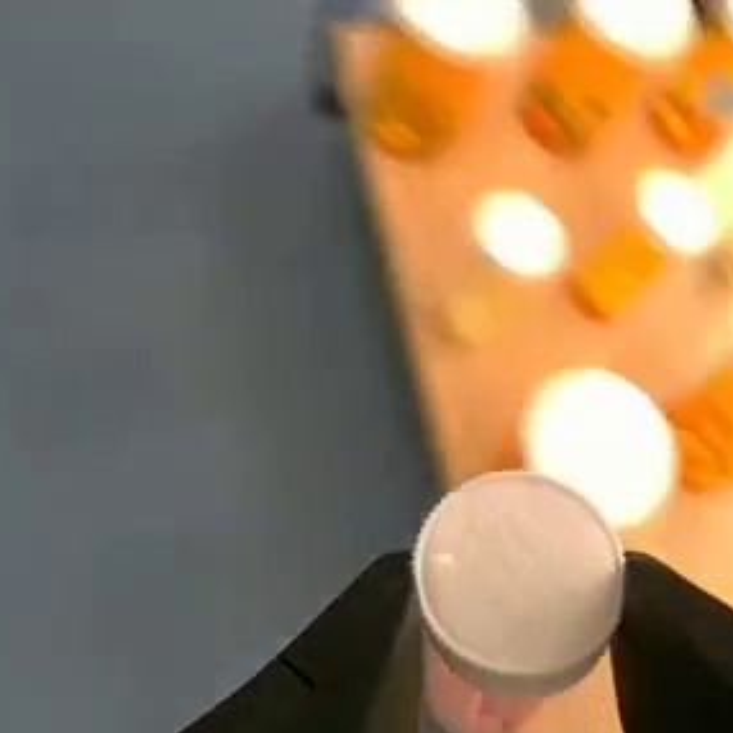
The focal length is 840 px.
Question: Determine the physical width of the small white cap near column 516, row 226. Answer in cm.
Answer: 2.9

